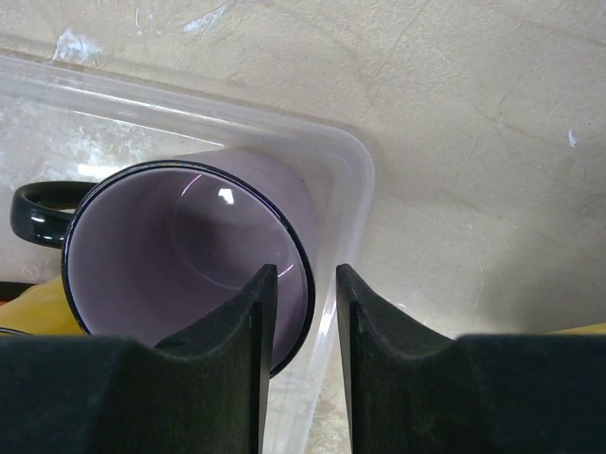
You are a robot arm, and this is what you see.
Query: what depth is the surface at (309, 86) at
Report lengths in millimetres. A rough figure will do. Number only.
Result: 189
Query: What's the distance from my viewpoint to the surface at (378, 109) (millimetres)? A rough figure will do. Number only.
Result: 189
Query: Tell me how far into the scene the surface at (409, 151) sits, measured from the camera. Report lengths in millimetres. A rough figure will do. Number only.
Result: 194
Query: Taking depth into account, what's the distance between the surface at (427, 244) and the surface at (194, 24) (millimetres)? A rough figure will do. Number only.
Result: 168
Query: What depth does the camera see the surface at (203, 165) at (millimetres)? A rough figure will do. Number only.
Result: 116
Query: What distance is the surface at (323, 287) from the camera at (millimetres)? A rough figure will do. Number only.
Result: 219
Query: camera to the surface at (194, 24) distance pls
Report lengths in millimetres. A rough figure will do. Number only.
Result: 184
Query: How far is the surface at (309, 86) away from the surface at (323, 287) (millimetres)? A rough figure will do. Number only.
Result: 111
